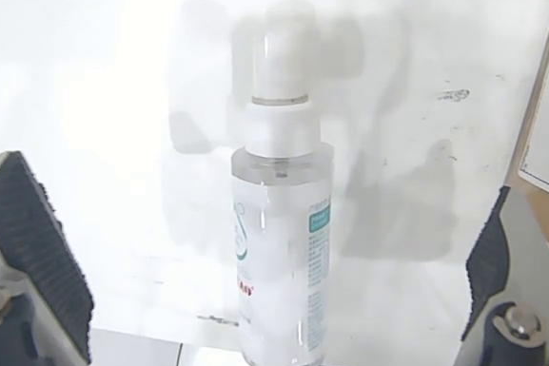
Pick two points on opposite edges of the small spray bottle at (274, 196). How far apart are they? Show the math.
True span ≈ 3.6 cm
Edge pixels: (234, 196), (329, 196)
Span in the image = 329 - 234 = 95 px
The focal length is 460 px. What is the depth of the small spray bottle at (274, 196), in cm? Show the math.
Distance from the camera = focal length * true span / span in the image = 460 * 3.6 / 95 = 17.4 cm
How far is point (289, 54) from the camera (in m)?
0.166
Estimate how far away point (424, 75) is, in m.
0.185
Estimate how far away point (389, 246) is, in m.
0.212
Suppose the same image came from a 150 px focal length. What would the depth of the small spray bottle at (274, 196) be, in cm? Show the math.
Distance from the camera = focal length * true span / span in the image = 150 * 3.6 / 95 = 5.7 cm
